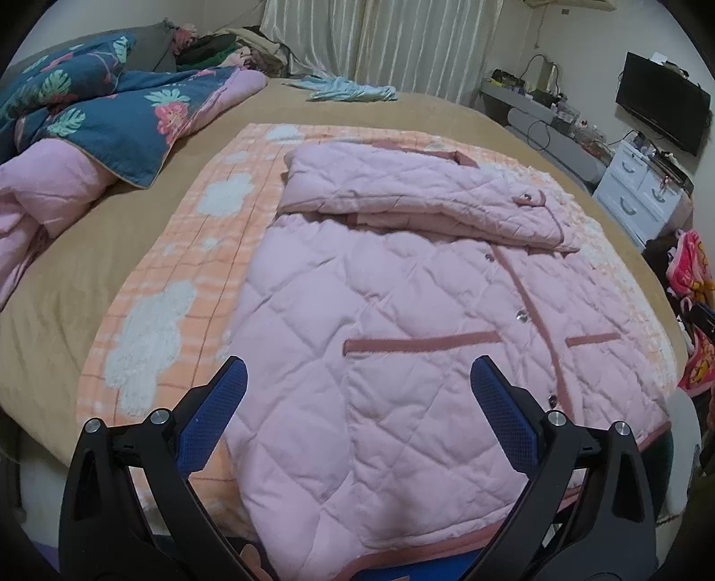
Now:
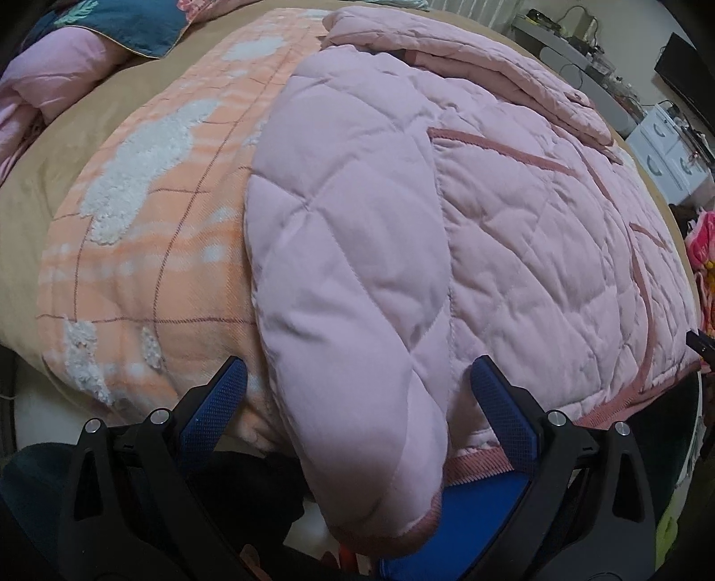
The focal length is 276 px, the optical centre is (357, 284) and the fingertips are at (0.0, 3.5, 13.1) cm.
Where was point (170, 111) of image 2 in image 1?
[158, 288]
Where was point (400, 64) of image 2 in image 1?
[342, 232]
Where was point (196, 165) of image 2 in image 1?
[187, 365]
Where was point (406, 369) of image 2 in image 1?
[316, 514]
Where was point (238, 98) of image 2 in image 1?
[209, 287]
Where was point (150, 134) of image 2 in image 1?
[147, 316]
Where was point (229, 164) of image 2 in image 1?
[210, 366]
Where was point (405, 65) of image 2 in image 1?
[346, 231]
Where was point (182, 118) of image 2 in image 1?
[169, 305]
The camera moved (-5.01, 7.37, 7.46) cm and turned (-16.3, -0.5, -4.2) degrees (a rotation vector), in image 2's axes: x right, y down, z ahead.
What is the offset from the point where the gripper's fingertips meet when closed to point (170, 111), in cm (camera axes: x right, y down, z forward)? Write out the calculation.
Match in image 1: (158, 288)
Lens distortion: too large to triangulate
Depth by eye ≈ 16.7 cm
Right of the camera ≈ -16.8 cm
Down from the camera ≈ -15.5 cm
Offset = (right, down, depth) − fingertips = (-16.8, -15.5, 16.7) − (0.0, 3.5, 13.1) = (-16.8, -19.0, 3.6) cm
Would closing now pinch that exact spot? no
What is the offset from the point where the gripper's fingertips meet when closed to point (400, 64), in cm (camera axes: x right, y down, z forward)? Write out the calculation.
Match in image 1: (342, 232)
Lens distortion: too large to triangulate
Depth by eye ≈ 19.8 cm
Right of the camera ≈ 4.1 cm
Down from the camera ≈ -21.0 cm
Offset = (right, down, depth) − fingertips = (4.1, -21.0, 19.8) − (0.0, 3.5, 13.1) = (4.1, -24.5, 6.7) cm
Would closing now pinch that exact spot? no
